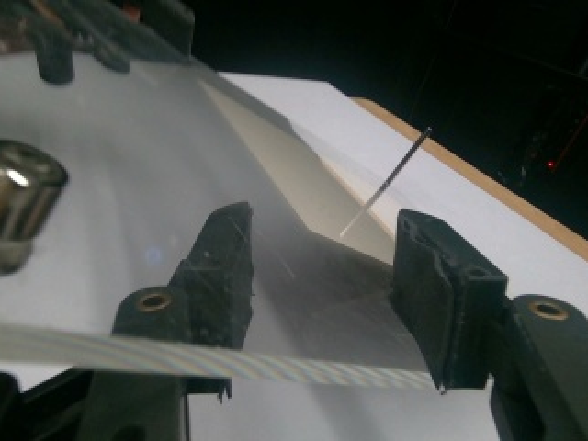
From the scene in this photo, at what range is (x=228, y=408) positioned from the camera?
6.80 inches

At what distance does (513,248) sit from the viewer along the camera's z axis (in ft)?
1.180

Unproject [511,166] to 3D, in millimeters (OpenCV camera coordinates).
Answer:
(928, -231, 1720)

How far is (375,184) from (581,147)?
5.721 ft

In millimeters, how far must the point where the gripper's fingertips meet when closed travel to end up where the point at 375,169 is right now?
330

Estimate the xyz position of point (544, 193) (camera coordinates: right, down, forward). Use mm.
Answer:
(1126, -120, 1812)

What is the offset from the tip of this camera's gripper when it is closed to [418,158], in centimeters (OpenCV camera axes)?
(14.3, -8.2, 37.0)

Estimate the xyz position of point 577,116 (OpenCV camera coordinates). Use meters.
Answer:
(1.203, -0.441, 1.713)

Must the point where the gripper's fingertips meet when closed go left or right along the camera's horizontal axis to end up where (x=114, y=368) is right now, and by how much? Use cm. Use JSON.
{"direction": "left", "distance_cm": 3.2}

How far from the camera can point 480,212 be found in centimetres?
40.5

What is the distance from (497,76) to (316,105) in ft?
3.994

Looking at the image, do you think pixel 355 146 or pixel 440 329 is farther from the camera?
pixel 355 146

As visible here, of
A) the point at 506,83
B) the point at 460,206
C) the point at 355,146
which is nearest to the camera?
the point at 460,206

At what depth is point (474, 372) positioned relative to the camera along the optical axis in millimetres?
77

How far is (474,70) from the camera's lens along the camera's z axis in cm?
150.1

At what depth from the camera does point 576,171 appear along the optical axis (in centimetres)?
169.8

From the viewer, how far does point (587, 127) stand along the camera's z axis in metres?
1.691

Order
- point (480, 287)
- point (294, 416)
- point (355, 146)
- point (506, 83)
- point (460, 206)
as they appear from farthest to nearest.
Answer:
point (506, 83)
point (355, 146)
point (460, 206)
point (294, 416)
point (480, 287)

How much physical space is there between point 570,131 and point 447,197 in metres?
1.730

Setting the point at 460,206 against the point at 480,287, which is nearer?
the point at 480,287

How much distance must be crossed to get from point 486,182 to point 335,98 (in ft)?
0.813

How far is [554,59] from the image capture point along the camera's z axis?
132.8 centimetres

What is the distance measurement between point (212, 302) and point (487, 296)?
49 millimetres

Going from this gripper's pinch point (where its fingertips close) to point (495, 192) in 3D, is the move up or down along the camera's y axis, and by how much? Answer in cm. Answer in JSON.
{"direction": "up", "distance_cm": 4.5}

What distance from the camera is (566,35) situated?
1288mm
